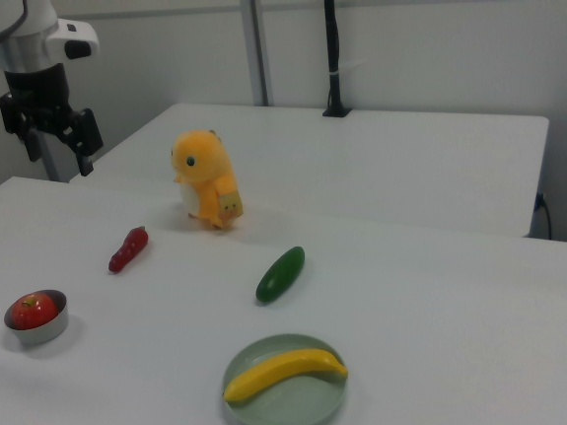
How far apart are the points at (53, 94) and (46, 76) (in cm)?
2.6
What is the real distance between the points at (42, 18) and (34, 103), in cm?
11.1
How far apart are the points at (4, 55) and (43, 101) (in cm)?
7.3
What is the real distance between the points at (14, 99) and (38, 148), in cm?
12.0
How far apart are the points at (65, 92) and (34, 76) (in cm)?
4.9
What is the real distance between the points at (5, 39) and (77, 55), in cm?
8.7
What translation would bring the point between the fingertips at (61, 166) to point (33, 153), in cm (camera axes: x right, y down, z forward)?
-4.3, -1.9, 0.0
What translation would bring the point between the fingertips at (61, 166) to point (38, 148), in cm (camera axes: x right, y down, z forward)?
-3.7, -2.8, 0.9
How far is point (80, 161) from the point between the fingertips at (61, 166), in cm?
5.7
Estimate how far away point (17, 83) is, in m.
0.766
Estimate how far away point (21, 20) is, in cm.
68.2
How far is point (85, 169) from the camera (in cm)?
86.3
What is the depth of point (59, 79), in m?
0.786
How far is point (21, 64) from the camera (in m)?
0.739
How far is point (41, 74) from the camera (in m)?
0.770
